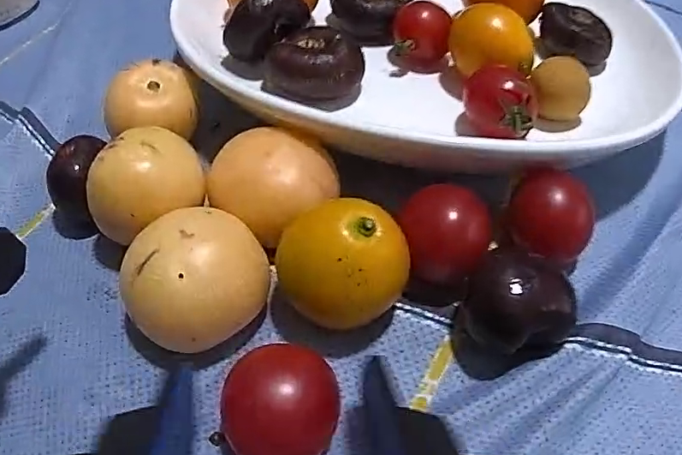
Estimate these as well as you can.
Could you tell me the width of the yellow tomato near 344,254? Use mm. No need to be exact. 35
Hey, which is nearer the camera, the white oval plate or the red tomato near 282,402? red tomato
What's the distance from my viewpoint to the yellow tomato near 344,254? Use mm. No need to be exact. 132
